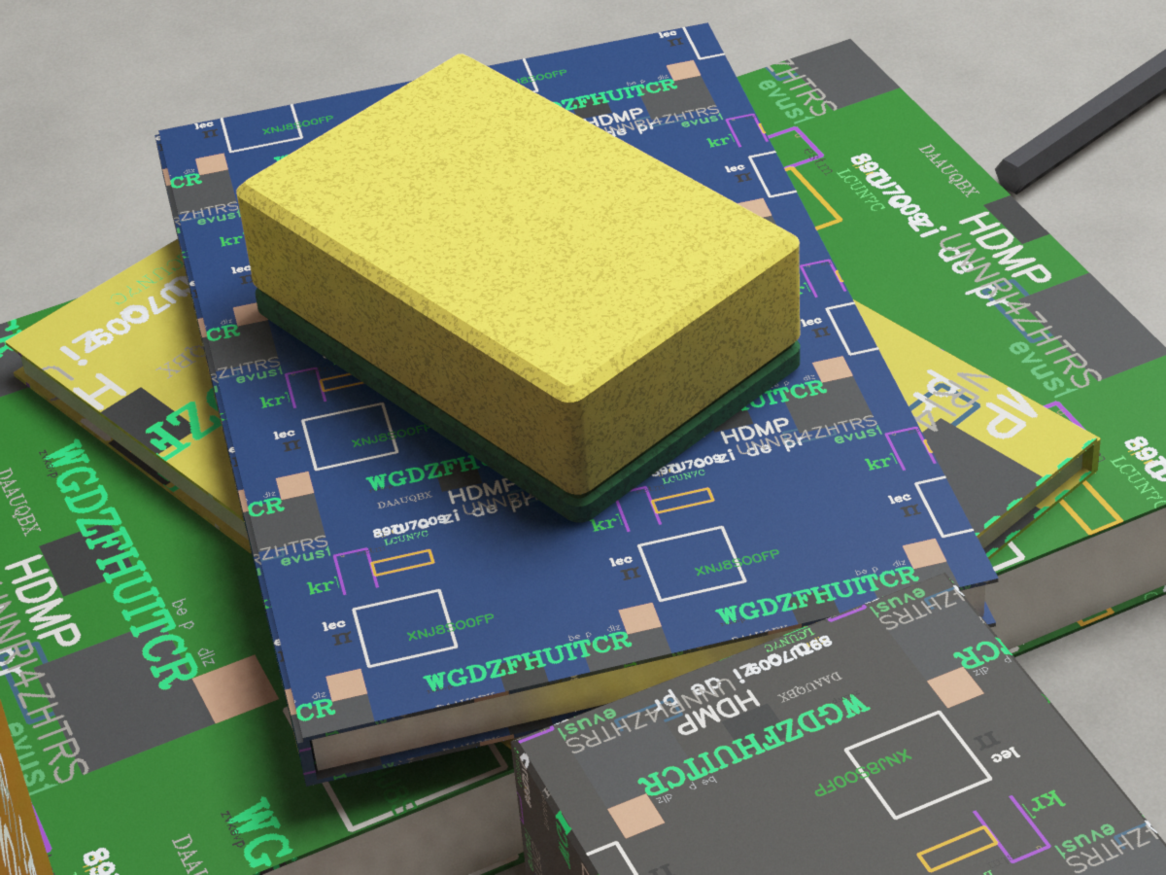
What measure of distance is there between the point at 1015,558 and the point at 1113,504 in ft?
0.078

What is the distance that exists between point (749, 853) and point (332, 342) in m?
0.184

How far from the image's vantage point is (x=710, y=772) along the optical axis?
15.03 inches

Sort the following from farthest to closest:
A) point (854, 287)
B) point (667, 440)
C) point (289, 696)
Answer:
point (854, 287) → point (667, 440) → point (289, 696)

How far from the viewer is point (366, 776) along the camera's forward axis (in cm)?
47.9

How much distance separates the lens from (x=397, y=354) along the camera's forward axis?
50.6cm

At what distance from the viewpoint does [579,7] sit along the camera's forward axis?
698 millimetres

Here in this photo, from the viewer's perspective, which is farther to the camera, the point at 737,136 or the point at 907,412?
the point at 737,136

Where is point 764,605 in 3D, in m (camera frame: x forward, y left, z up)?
(0.474, -0.031, -0.029)

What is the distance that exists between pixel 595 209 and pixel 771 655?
0.135 metres

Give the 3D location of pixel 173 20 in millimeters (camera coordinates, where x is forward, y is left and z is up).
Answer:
(705, 105, 107)

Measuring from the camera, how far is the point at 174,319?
0.561 meters

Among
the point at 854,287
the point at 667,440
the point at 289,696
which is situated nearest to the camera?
the point at 289,696

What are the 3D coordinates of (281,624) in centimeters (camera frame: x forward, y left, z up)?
(47.8, 5.2, -3.3)

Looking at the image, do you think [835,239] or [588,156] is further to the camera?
[835,239]

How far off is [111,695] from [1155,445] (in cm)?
20.3

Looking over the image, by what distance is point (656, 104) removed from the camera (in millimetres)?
585

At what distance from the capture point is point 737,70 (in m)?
0.674

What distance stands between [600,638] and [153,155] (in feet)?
0.795

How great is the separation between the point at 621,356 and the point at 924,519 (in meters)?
0.062

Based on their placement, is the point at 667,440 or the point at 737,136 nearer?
the point at 667,440

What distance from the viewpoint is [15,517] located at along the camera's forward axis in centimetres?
53.4

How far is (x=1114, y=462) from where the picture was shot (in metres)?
0.526
